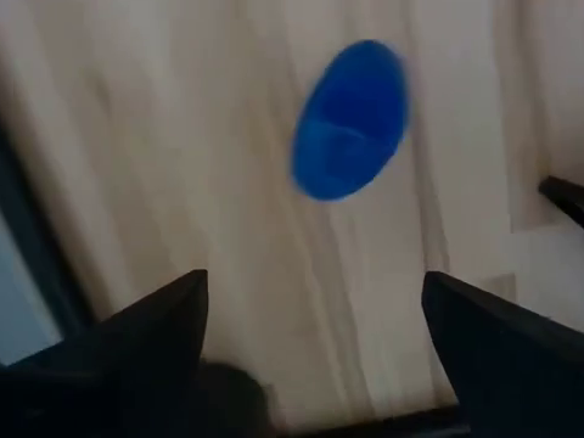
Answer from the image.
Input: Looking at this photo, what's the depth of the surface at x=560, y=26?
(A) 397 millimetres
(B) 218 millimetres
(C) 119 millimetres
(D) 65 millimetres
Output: (B)
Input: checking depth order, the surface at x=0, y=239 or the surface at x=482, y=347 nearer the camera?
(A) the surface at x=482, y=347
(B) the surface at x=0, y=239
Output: (A)
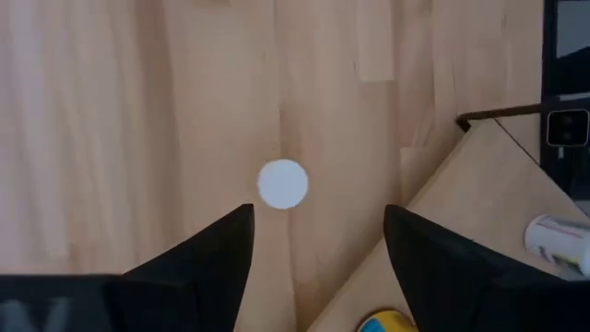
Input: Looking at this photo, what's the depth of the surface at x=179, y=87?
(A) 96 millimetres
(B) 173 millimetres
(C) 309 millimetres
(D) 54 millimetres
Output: (C)
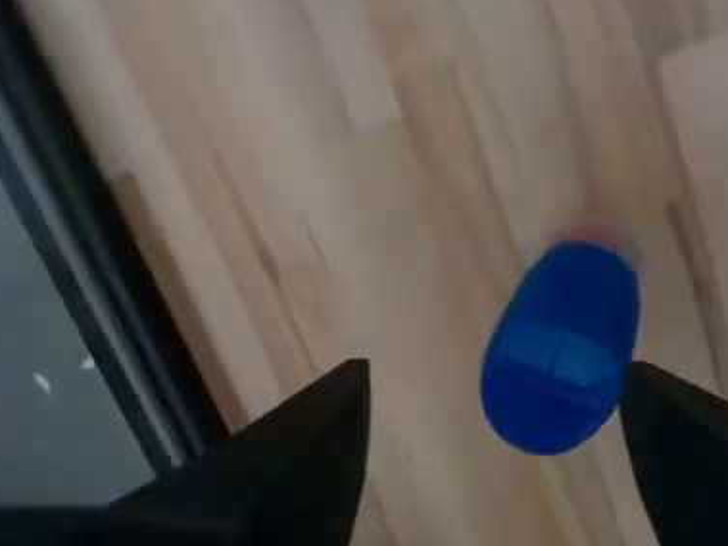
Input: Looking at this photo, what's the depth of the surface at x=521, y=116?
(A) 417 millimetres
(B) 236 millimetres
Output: (B)
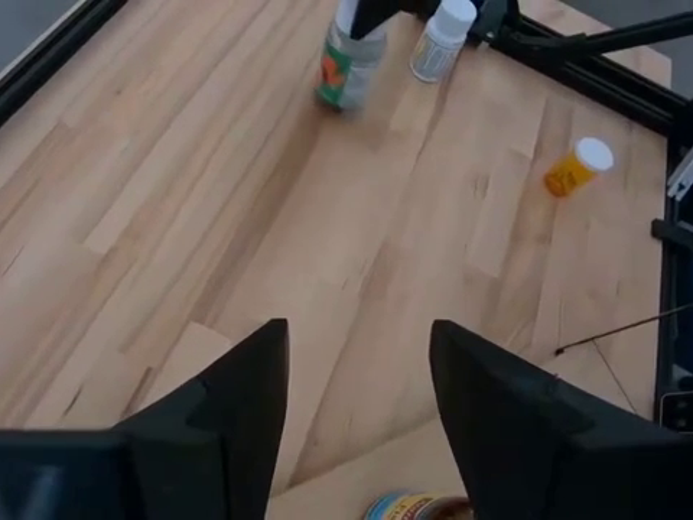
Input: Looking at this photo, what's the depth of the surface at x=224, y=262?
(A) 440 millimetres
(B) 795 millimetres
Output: (A)
